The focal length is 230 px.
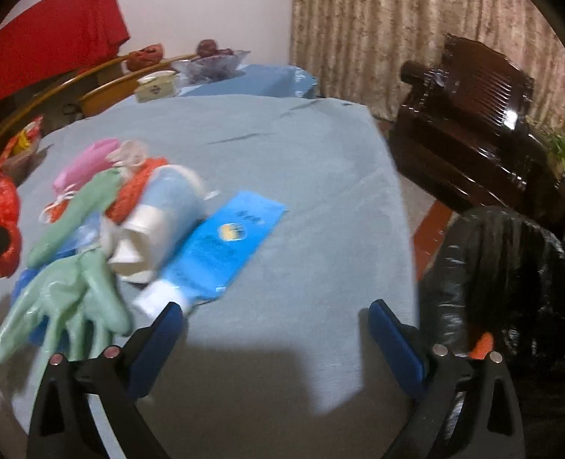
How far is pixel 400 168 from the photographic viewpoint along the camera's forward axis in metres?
1.151

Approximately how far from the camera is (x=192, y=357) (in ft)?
0.363

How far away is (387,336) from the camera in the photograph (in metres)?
0.086

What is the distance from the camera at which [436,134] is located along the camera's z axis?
0.861 meters

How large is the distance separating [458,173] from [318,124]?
97.2 centimetres

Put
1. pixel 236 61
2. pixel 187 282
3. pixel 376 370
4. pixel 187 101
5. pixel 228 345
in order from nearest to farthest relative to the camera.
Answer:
1. pixel 376 370
2. pixel 228 345
3. pixel 187 282
4. pixel 187 101
5. pixel 236 61

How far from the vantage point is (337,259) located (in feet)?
0.492

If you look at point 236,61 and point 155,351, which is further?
point 236,61

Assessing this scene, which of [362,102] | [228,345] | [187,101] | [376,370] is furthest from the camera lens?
[362,102]

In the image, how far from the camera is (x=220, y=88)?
0.530m

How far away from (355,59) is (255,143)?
2.065 metres

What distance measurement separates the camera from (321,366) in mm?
103

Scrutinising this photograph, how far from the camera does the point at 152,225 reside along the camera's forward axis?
0.407 ft

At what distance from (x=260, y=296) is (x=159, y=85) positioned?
0.618 meters

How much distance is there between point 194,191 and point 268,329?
101 millimetres

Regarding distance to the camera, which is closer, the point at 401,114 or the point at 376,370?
the point at 376,370

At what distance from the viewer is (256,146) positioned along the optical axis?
0.872 ft

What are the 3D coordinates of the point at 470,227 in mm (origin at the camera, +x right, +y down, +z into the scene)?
(162, -3, 150)

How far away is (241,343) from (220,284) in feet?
0.139

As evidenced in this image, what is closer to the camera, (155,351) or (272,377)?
(155,351)

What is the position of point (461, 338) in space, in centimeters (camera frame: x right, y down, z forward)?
(9.9, 5.8, 8.7)

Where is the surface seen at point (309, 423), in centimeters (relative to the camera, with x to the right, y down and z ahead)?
(1.4, 9.4, 8.2)

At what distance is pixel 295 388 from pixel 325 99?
0.429 meters
